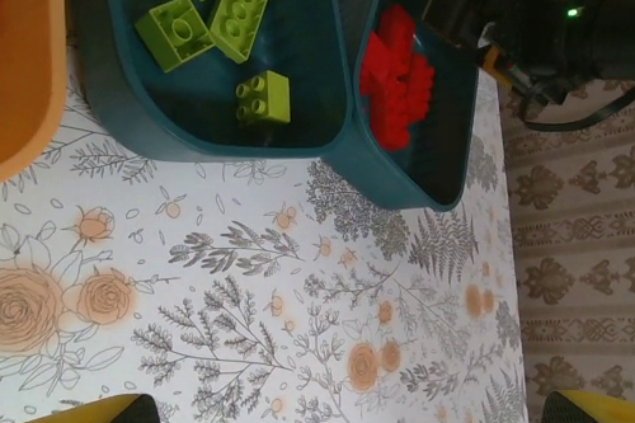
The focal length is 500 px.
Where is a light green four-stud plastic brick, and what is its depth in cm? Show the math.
Position in the image: (262, 94)
Edge pixels: (237, 98), (289, 96)
Size in pixels = √((289 - 237)² + (98 - 96)²) = 52 px
Real size ≈ 3.6 cm
Depth = focal length · real size / size in pixels = 500 · 3.6 / 52 = 34.6 cm
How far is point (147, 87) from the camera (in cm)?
29.0
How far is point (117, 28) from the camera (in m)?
0.213
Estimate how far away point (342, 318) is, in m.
0.399
